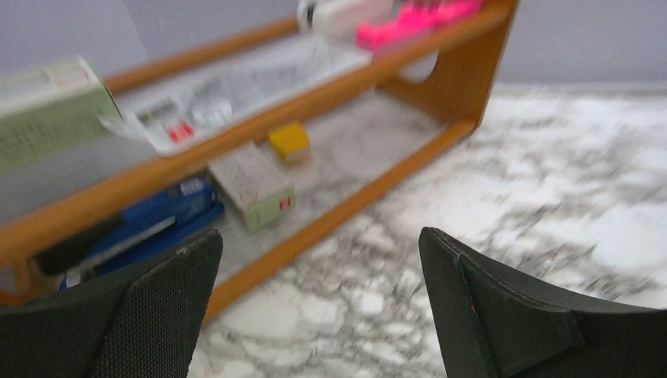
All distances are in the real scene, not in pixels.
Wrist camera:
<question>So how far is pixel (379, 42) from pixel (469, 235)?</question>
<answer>roughly 203 mm</answer>
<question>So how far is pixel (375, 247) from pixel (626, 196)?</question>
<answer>roughly 288 mm</answer>
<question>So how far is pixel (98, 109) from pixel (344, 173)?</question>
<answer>roughly 259 mm</answer>
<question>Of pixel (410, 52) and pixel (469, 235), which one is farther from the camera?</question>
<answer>pixel (469, 235)</answer>
